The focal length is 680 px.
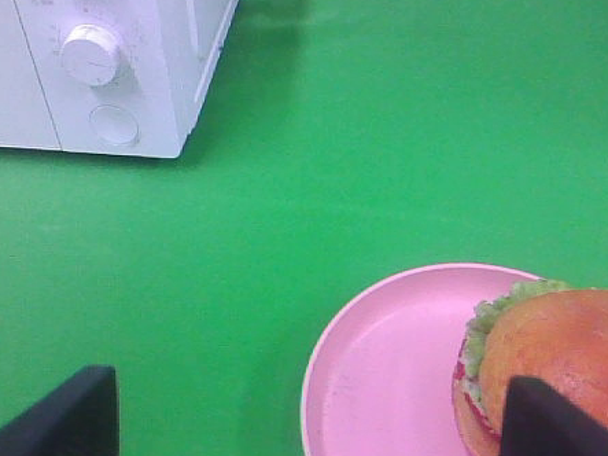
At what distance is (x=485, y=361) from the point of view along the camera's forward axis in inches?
12.79

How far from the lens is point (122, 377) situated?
412 millimetres

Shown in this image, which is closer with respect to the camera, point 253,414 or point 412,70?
point 253,414

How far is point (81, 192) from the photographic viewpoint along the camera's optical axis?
529mm

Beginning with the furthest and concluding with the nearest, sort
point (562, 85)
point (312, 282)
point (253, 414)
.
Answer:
point (562, 85) → point (312, 282) → point (253, 414)

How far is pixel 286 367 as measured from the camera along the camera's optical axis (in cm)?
41.6

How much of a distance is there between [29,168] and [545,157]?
414mm

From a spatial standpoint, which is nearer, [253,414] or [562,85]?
[253,414]

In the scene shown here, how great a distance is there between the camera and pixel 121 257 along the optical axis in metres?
0.481

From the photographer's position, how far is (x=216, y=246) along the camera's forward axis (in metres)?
0.488

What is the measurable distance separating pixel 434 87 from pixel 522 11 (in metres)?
0.177

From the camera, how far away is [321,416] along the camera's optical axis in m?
0.380

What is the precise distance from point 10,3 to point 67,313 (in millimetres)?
206

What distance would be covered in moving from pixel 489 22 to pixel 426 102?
16.2cm

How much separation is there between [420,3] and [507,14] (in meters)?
0.091

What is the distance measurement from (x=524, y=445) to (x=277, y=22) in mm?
651

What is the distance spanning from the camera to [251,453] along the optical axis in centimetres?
37.7

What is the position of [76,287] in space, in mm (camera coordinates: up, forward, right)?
(-40, 462, -152)

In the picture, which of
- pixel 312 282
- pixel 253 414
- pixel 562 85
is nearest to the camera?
pixel 253 414

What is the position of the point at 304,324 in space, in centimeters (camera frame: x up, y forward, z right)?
(-6.2, 43.9, 0.0)

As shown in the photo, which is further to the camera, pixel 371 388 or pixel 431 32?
pixel 431 32

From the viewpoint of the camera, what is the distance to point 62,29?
0.467m

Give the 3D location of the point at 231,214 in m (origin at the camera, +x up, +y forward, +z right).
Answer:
(0.010, 0.512, -0.054)
